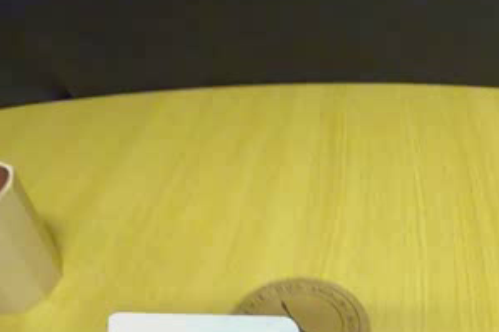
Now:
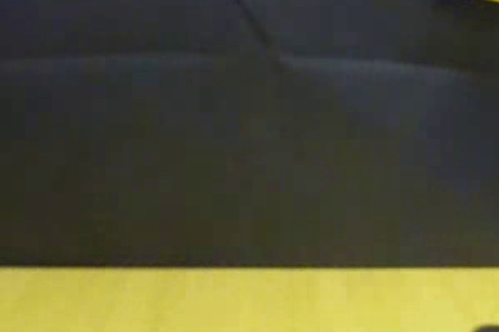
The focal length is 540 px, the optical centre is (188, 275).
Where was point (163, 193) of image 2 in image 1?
[334, 22]
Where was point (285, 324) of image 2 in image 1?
[449, 137]
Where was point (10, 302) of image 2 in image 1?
[198, 123]
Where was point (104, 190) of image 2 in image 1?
[280, 19]
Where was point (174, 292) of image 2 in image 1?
[348, 109]
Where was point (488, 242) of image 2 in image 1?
out of view
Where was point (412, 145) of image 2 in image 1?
out of view
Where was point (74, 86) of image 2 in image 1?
out of view
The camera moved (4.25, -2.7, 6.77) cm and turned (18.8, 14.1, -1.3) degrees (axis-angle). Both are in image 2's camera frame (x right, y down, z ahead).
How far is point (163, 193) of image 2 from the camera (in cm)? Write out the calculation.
Match in image 1: (334, 22)
Lens distortion: too large to triangulate
Depth ≈ 47.4 cm
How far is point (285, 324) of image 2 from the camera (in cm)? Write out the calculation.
Match in image 1: (449, 137)
Lens distortion: too large to triangulate
Depth ≈ 43.8 cm
